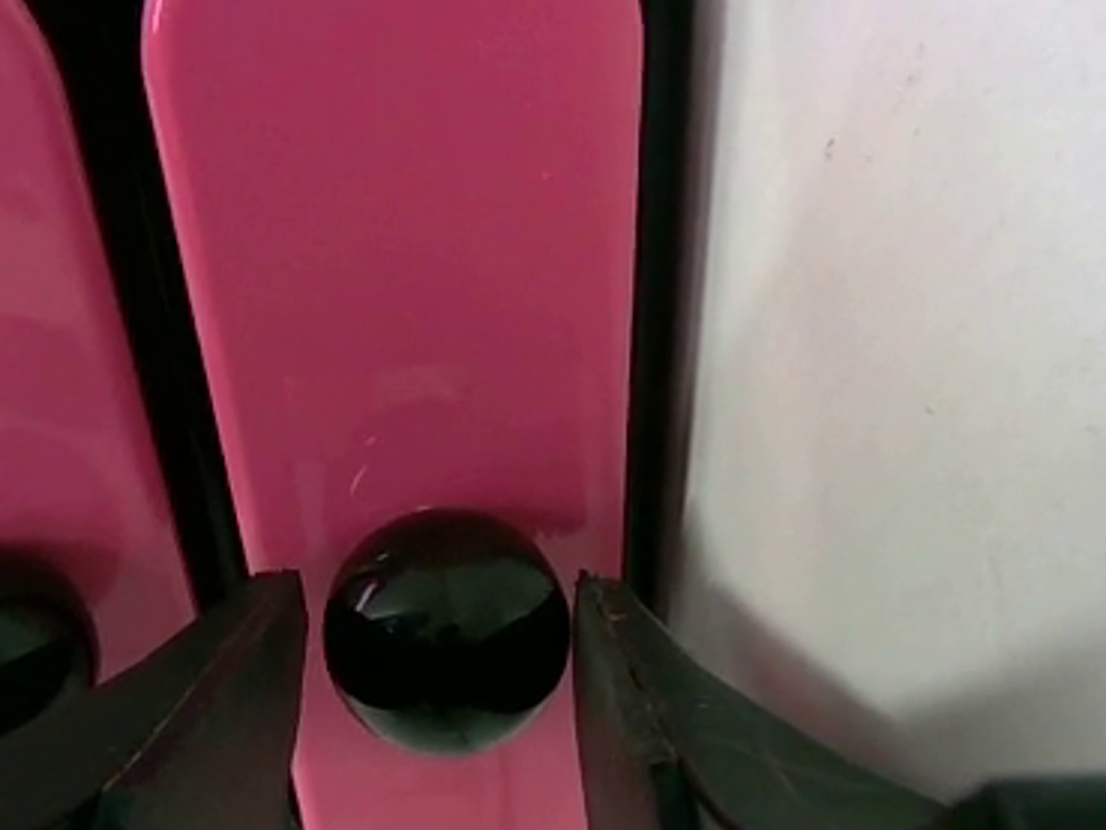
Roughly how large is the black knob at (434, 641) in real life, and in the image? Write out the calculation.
Real size ≈ 3.0 cm
Endpoints: (360, 716), (532, 545)
Size in the image = sqrt((532 - 360)^2 + (716 - 545)^2) = 243 px
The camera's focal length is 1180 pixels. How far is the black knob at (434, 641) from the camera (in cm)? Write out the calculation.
Distance from the camera = focal length * real size / size in the image = 1180 * 3.0 / 243 = 14.6 cm
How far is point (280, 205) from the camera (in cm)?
12.5
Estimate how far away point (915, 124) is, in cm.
8.0
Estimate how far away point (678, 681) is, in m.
0.104
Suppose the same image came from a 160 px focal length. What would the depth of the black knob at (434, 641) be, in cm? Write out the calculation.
Distance from the camera = focal length * real size / size in the image = 160 * 3.0 / 243 = 2.0 cm
